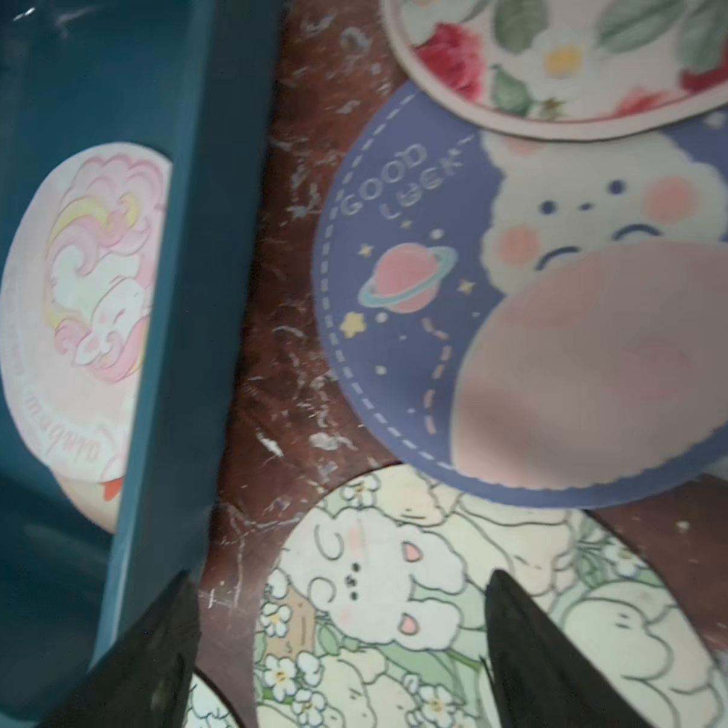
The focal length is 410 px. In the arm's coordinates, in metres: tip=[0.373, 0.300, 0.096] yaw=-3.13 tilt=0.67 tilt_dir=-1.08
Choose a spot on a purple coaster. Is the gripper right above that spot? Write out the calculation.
Purple coaster: pixel (576, 307)
Where the gripper would land: (406, 513)
Error right in the image ≈ 0.066 m
Error up in the image ≈ 0.075 m
Image right, in the arm's axes = (cos(yaw), sin(yaw)) = (cos(-3.13), sin(-3.13)) = (-1.000, -0.012)
Image up, in the arm's axes = (-sin(yaw), cos(yaw)) = (0.012, -1.000)
Move = error right × image right + error up × image up = 0.066 × (-1.000, -0.012) + 0.075 × (0.012, -1.000) = (-0.065, -0.076) m
Goal = tip + move = (0.373, 0.300) + (-0.065, -0.076) = (0.308, 0.224) m
Length of the move = √((-0.065)² + (-0.076)²) = 0.100 m
Lined up (within 0.02 m)? 0.100 ≥ 0.02, so no
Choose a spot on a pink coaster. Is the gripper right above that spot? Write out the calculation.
Pink coaster: pixel (83, 253)
Where the gripper would land: (406, 513)
Error right in the image ≈ -0.178 m
Error up in the image ≈ 0.119 m
Image right, in the arm's axes = (cos(yaw), sin(yaw)) = (cos(-3.13), sin(-3.13)) = (-1.000, -0.012)
Image up, in the arm's axes = (-sin(yaw), cos(yaw)) = (0.012, -1.000)
Move = error right × image right + error up × image up = -0.178 × (-1.000, -0.012) + 0.119 × (0.012, -1.000) = (0.179, -0.117) m
Goal = tip + move = (0.373, 0.300) + (0.179, -0.117) = (0.552, 0.183) m
Length of the move = √(0.179² + (-0.117)²) = 0.214 m
Lined up (within 0.02 m)? 0.214 ≥ 0.02, so no
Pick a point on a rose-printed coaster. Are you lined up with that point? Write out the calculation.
Rose-printed coaster: pixel (544, 69)
Where the gripper would land: (406, 513)
Error right in the image ≈ 0.059 m
Error up in the image ≈ 0.162 m
Image right, in the arm's axes = (cos(yaw), sin(yaw)) = (cos(-3.13), sin(-3.13)) = (-1.000, -0.012)
Image up, in the arm's axes = (-sin(yaw), cos(yaw)) = (0.012, -1.000)
Move = error right × image right + error up × image up = 0.059 × (-1.000, -0.012) + 0.162 × (0.012, -1.000) = (-0.057, -0.163) m
Goal = tip + move = (0.373, 0.300) + (-0.057, -0.163) = (0.316, 0.137) m
Length of the move = √((-0.057)² + (-0.163)²) = 0.173 m
Lined up (within 0.02 m)? 0.173 ≥ 0.02, so no
